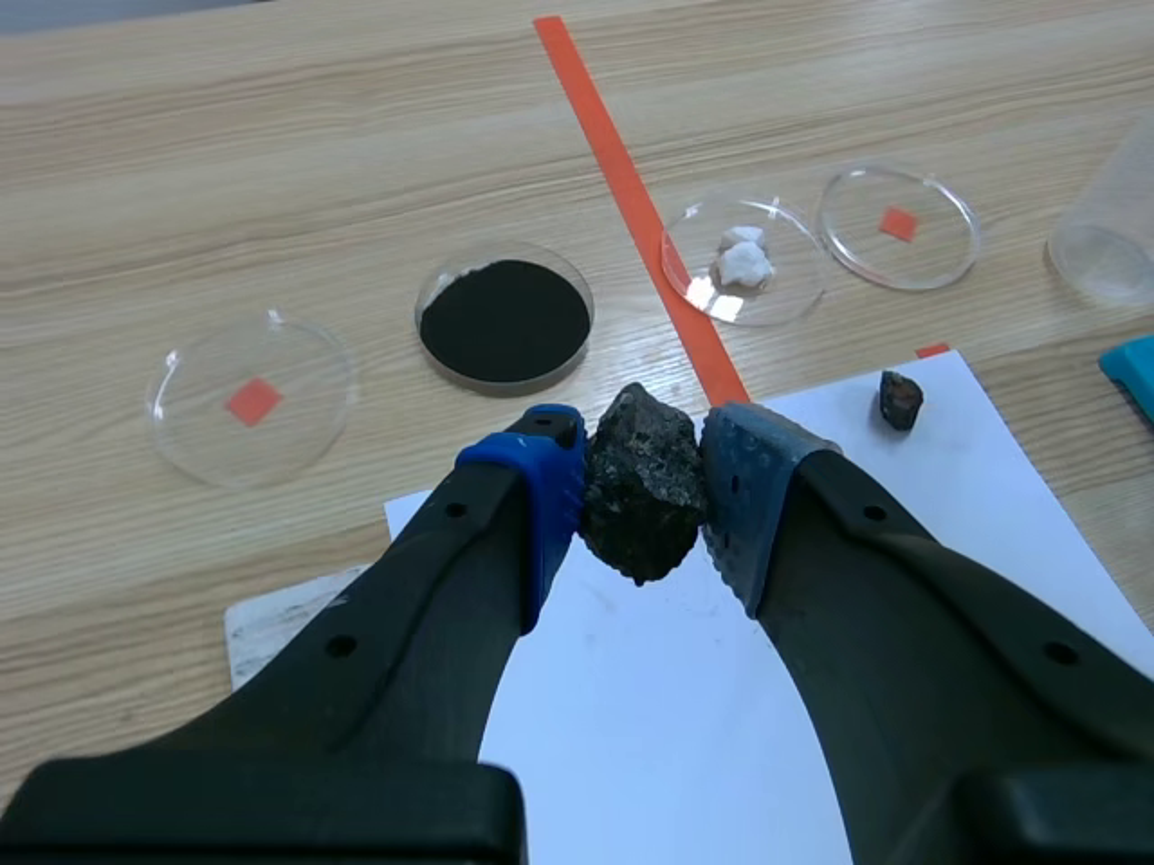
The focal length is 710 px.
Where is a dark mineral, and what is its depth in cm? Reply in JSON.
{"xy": [642, 514], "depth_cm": 13.1}
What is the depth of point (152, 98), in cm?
41.4
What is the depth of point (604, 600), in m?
0.29
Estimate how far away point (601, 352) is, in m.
0.35
